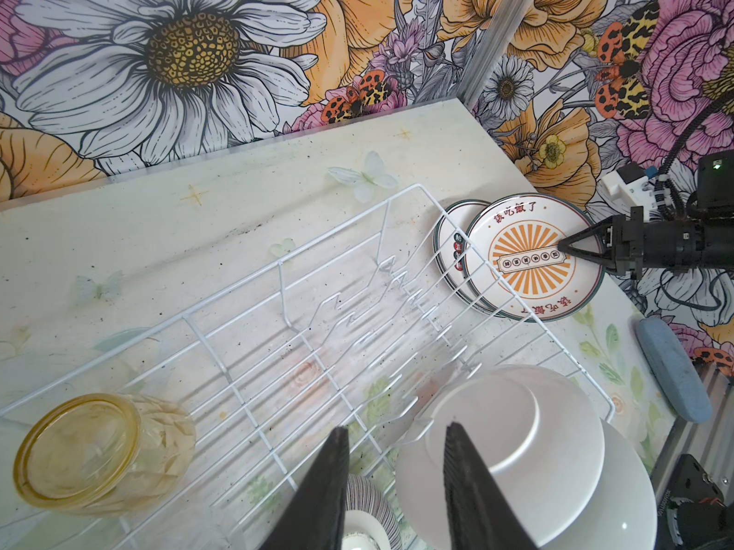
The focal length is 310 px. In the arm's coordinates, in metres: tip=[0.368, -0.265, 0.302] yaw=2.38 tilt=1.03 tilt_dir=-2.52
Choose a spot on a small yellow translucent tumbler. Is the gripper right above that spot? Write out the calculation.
Small yellow translucent tumbler: at (102, 451)
Going straight down, the gripper lands at: (317, 462)
Gap right in the picture ≈ -0.146 m
Gap up in the picture ≈ 0.005 m
Picture right, in the arm's axes = (cos(yaw), sin(yaw)) = (cos(2.38), sin(2.38)) = (-0.724, 0.690)
Picture up, in the arm's axes = (-sin(yaw), cos(yaw)) = (-0.690, -0.724)
Move = gap right · picture right + gap up · picture up = -0.146 · (-0.724, 0.690) + 0.005 · (-0.690, -0.724) = (0.102, -0.104) m
Goal = tip + move = (0.368, -0.265) + (0.102, -0.104) = (0.470, -0.369) m
Length of the move = √(0.102² + (-0.104)²) = 0.146 m
Lined up (within 0.02 m)? 0.146 ≥ 0.02, so no
